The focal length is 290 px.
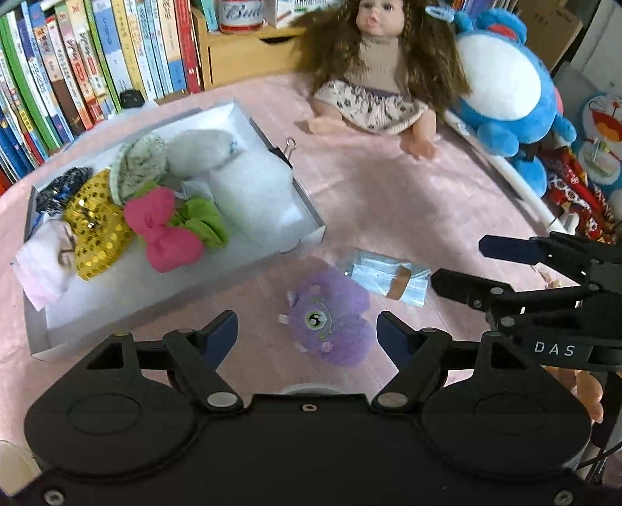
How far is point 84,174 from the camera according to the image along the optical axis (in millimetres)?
248

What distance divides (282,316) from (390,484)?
0.189 metres

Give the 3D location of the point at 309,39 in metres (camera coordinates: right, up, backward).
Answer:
(0.000, 0.341, -0.395)

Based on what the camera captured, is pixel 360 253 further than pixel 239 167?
Yes

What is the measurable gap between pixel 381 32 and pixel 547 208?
0.327m

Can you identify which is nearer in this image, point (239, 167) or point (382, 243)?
point (239, 167)

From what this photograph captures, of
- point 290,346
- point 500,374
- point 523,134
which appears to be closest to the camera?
point 500,374

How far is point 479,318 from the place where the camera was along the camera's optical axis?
0.261 metres

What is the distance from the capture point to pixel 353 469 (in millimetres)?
40

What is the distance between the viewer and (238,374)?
0.212 metres

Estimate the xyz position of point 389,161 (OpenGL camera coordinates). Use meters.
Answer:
(0.102, 0.106, -0.349)

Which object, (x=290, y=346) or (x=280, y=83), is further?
(x=280, y=83)

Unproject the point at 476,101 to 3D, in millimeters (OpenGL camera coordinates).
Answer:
(228, 197, -314)

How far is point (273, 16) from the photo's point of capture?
0.346 metres

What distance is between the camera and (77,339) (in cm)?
18.0

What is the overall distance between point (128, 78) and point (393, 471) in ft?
1.717

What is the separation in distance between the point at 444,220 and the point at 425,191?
0.146 feet

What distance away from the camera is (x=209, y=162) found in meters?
0.261

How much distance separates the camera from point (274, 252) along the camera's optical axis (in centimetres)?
23.3

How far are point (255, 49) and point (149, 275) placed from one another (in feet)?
1.207

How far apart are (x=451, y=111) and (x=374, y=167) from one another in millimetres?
178

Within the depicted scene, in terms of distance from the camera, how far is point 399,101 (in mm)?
354

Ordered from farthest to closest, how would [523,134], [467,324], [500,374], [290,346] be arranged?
[523,134] → [467,324] → [290,346] → [500,374]
